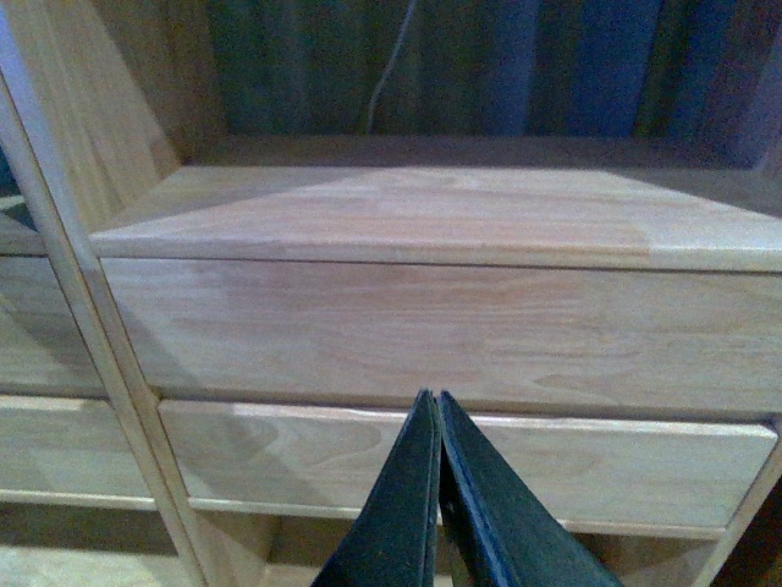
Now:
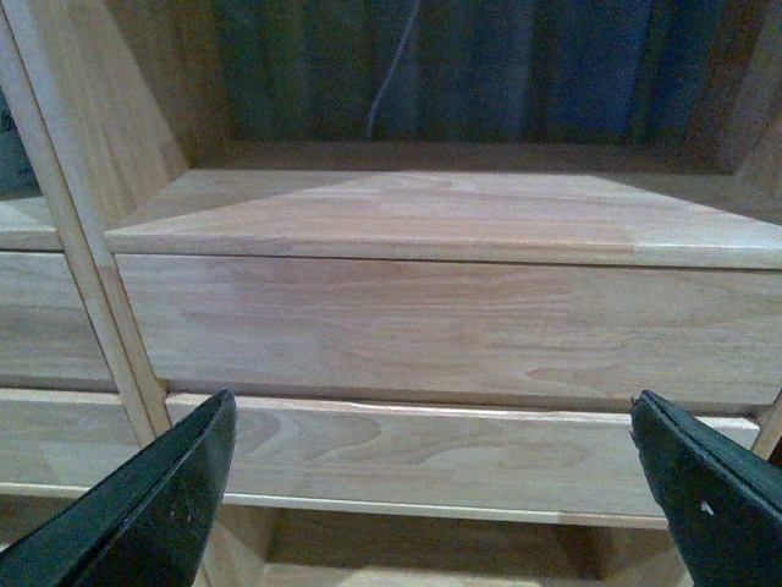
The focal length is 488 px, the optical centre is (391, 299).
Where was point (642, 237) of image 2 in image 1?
[657, 239]
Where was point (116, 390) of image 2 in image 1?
[107, 397]
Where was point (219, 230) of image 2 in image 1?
[209, 232]
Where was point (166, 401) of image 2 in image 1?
[159, 408]
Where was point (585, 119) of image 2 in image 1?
[593, 111]
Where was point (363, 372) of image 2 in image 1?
[363, 379]
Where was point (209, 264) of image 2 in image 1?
[200, 269]
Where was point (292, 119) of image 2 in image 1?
[290, 112]
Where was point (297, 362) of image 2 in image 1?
[294, 369]
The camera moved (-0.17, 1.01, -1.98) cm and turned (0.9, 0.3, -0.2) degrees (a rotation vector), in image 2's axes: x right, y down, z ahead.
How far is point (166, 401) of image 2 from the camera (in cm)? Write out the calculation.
In image 1: (159, 408)
Lens distortion: small
Corrected for the turn = (159, 408) rotated by (-0.9, -0.3, 0.2) degrees = (155, 416)
Parallax in y = 416 - 401 = 15 px
Pixels from centre = 416 - 299 = 117 px
Depth = (focal length * move down - pixels from centre * move ahead) / parallax = (488 * 1.01 - 117 * (-1.98)) / 15 = (492.88 - (-231.66)) / 15 = 724.54 / 15 = 48.3 cm
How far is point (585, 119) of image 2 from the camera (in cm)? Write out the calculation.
In image 1: (593, 111)
Lens distortion: small
Corrected for the turn = (593, 111) rotated by (-0.9, -0.3, 0.2) degrees = (589, 121)
Parallax in x = 589 - 585 = 4 px, too small to triangulate
Estimated depth ~ 69.8 cm
